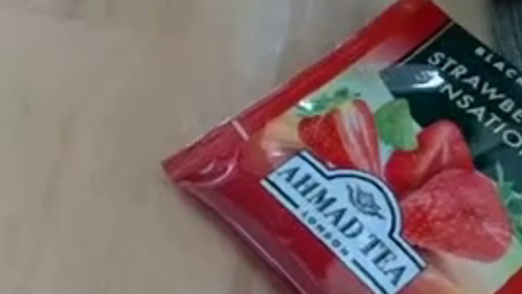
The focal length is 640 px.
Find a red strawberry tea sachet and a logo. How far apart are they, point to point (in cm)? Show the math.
Red strawberry tea sachet: at (417, 183), depth ~ 11.4 cm
Logo: at (339, 199), depth ~ 11.2 cm
Difference in the image plane ~ 1.4 cm
Depth difference = 11.4 - 11.2 = 0.2 cm
Distance = sqrt(difference in the image plane**2 + depth difference**2) = sqrt(1.4**2 + 0.2**2) = 1.4 cm
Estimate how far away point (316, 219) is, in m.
0.110
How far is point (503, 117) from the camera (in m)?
0.122
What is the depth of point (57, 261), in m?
0.102
